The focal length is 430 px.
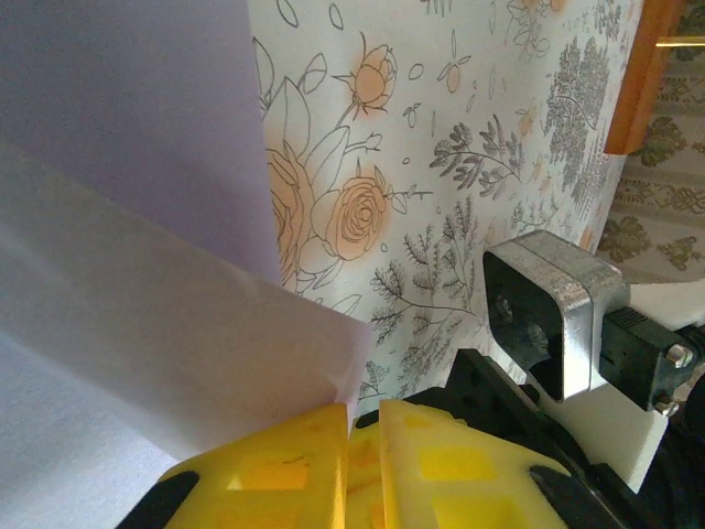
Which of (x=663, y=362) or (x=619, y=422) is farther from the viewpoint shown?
(x=619, y=422)

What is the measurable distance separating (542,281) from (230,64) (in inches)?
3.80

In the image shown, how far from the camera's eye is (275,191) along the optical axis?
102mm

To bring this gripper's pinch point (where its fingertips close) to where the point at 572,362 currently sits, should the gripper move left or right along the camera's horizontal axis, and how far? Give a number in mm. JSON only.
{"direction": "right", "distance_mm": 60}

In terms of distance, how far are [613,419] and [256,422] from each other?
11.2 centimetres

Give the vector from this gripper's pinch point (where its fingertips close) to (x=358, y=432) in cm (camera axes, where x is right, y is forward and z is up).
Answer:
(-0.1, 5.7, -2.5)

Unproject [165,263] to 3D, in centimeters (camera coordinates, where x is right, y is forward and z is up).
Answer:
(-3.5, 7.9, 0.0)

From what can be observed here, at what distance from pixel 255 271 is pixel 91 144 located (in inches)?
1.78

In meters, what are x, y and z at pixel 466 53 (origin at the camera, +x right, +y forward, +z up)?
(0.040, 0.155, 0.077)

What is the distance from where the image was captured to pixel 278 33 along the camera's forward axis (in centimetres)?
9.0

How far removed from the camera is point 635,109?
0.40 metres

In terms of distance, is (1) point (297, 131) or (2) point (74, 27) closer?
(2) point (74, 27)

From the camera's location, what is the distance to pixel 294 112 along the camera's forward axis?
0.10 meters

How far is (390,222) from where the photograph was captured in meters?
0.15

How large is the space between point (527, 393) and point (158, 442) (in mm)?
132

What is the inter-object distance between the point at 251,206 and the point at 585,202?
409mm

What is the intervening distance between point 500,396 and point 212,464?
0.12 meters

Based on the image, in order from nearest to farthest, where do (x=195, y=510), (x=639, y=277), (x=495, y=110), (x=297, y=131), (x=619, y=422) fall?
(x=195, y=510) < (x=297, y=131) < (x=619, y=422) < (x=495, y=110) < (x=639, y=277)

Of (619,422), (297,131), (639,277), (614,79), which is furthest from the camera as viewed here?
(639,277)

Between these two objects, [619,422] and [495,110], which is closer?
[619,422]

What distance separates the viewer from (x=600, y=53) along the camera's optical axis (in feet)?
1.00

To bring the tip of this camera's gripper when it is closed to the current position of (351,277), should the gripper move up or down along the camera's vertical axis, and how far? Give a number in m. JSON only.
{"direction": "up", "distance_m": 0.031}

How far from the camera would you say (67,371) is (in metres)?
0.07

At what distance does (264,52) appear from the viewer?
0.09m

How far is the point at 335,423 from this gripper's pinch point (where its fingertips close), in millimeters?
16

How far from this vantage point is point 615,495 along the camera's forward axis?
0.422 feet

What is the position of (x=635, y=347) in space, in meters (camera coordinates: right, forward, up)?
(0.072, 0.109, -0.021)
